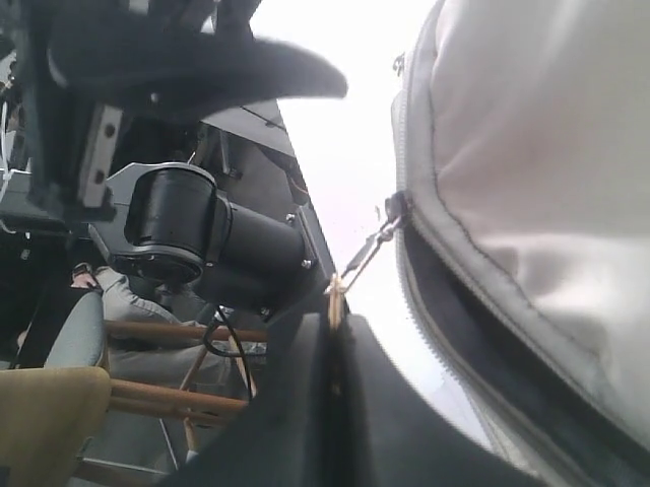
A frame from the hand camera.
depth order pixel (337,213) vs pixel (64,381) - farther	Pixel (64,381).
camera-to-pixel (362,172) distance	0.48 m.
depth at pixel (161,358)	1.59 m.
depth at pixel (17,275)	1.72 m.
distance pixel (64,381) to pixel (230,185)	1.80 m.
